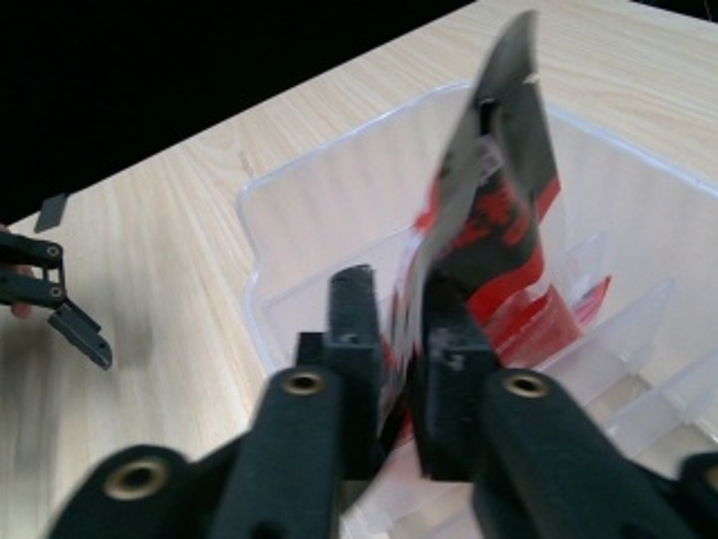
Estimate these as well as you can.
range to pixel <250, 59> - 79.3 centimeters
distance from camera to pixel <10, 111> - 67.7 centimeters
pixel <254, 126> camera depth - 42.6 centimeters
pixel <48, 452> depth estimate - 25.1 centimeters
